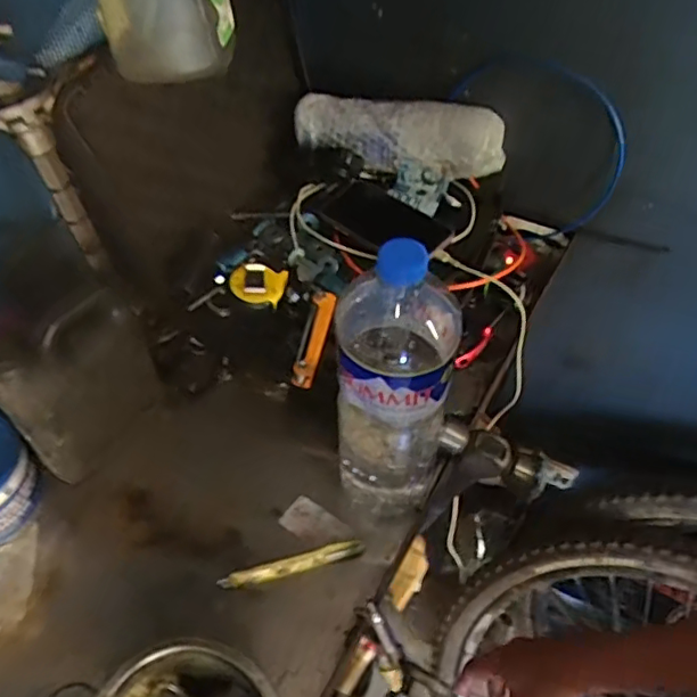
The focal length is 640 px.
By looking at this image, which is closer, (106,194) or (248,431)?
(106,194)

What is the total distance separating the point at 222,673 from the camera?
1.699 feet

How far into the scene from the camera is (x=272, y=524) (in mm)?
615

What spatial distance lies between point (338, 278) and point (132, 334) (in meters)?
0.228

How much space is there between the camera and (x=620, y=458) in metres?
1.073

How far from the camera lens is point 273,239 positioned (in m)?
0.754

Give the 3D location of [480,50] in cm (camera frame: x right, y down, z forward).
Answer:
(14.7, -33.3, 72.0)

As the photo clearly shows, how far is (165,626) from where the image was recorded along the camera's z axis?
565 millimetres

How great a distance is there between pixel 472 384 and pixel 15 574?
1.567 ft

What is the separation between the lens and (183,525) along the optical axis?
62.1cm

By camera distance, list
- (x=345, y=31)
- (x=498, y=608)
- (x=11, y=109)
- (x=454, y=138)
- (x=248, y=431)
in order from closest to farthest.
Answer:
(x=11, y=109), (x=248, y=431), (x=454, y=138), (x=345, y=31), (x=498, y=608)

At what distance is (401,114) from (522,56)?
15.0 cm

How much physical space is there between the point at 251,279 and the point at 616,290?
1.628 feet

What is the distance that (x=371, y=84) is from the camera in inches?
39.40

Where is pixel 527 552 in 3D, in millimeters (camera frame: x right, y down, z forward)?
(275, 314, 989)

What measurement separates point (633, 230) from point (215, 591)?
24.58 inches

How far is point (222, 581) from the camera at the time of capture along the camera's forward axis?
580 millimetres

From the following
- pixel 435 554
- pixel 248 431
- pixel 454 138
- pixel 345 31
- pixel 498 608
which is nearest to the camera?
pixel 248 431

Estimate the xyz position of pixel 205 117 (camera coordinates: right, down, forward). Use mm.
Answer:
(-162, -261, 729)

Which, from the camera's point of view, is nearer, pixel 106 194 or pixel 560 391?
pixel 106 194

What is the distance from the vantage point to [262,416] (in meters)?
0.690

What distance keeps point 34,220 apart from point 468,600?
33.60 inches
